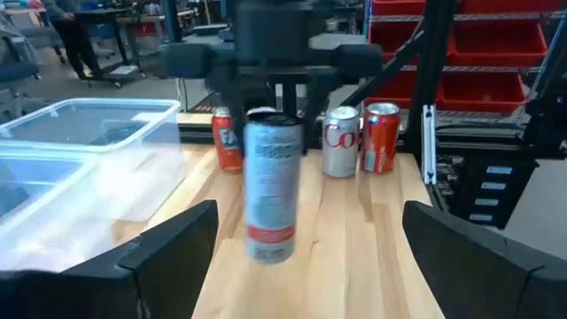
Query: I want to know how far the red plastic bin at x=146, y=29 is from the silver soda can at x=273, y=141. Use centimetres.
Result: 530.8
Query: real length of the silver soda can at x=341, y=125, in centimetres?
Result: 12.8
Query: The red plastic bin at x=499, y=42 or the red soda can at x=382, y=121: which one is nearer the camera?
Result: red soda can
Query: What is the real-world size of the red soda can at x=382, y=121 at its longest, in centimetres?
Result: 12.4
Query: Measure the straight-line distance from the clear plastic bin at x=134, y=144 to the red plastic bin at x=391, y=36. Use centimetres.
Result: 229.2
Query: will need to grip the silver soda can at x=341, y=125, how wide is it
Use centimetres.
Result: 6.2
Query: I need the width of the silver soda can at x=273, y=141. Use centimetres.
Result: 5.3
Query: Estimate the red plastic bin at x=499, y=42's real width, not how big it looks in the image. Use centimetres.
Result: 35.0
